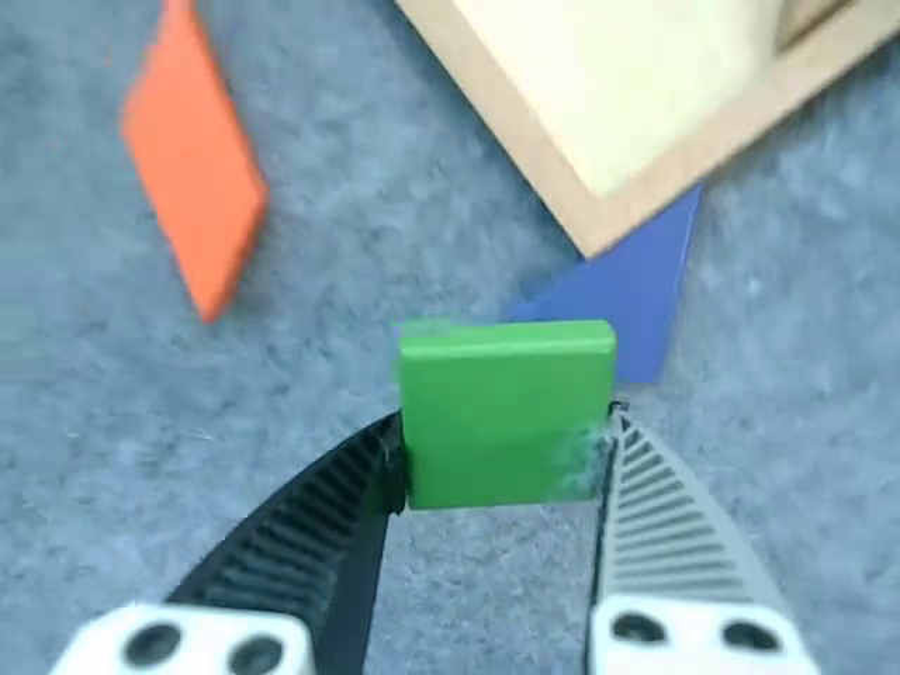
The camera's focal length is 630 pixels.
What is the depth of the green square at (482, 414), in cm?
11.6
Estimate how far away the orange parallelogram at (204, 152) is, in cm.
15.5
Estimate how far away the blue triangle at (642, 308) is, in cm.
15.6
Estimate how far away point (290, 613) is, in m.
0.080
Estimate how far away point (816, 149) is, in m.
0.148
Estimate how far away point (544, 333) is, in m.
0.116
